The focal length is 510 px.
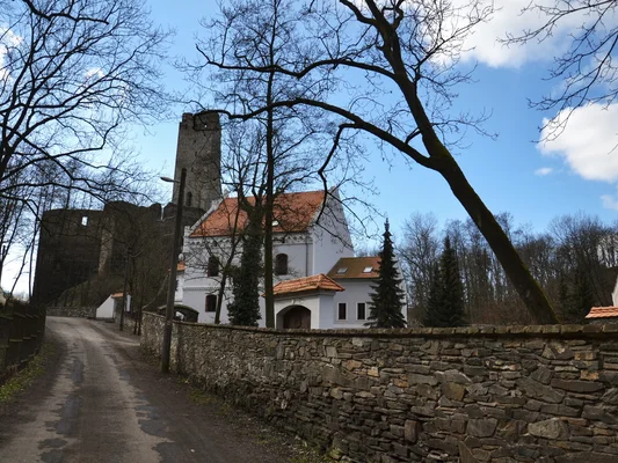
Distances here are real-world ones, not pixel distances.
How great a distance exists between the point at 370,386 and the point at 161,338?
15.9 m

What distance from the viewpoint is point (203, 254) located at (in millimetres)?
32560

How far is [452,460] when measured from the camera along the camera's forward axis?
5865mm

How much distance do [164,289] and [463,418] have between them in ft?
127

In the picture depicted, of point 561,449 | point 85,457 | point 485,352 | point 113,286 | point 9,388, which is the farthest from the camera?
point 113,286

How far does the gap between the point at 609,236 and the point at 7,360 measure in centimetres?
5204

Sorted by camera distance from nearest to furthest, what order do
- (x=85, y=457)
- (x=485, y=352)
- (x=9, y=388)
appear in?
(x=485, y=352) < (x=85, y=457) < (x=9, y=388)

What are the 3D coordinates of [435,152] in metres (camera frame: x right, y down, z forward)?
(2.40, -1.51, 9.78)

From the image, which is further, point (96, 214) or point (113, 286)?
point (113, 286)

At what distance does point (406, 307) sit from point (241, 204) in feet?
72.7

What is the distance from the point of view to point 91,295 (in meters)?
58.1

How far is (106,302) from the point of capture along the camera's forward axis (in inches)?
2045

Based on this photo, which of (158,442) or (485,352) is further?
(158,442)

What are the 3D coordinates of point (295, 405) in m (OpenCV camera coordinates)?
(-0.25, 3.14, 9.25)

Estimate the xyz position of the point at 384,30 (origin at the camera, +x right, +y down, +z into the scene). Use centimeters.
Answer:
(155, -415, 1061)

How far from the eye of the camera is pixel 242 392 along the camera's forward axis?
11.4 m

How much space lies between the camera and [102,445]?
25.9ft

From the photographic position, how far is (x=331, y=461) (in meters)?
7.79

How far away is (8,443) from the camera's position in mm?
7517

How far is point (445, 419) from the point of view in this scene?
5.99 metres

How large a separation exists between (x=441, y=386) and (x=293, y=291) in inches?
784

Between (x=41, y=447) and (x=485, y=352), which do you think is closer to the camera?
(x=485, y=352)

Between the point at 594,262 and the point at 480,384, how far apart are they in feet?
162
